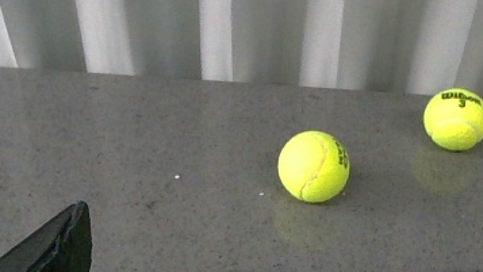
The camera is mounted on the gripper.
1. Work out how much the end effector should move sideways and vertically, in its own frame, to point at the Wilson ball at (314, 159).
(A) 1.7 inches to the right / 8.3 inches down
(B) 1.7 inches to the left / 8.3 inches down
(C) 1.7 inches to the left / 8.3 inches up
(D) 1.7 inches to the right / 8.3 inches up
A
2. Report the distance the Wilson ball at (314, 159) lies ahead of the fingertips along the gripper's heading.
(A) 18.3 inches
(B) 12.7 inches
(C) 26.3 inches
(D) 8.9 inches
B
